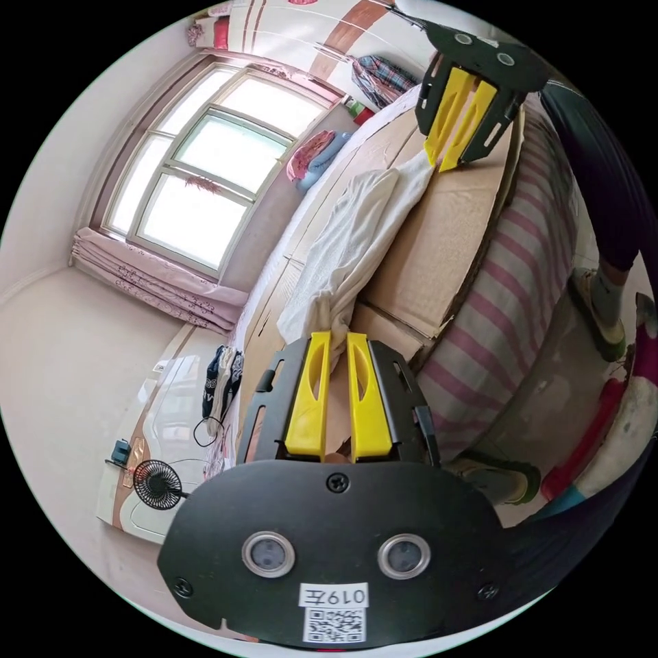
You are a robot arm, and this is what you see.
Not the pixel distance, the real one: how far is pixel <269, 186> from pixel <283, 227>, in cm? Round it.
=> 74cm
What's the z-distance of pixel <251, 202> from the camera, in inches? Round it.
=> 105in
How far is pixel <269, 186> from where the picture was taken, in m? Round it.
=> 2.42m
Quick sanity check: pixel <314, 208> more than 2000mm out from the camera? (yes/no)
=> no
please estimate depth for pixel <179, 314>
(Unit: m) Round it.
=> 2.44m
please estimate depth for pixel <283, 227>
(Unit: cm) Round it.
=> 274cm
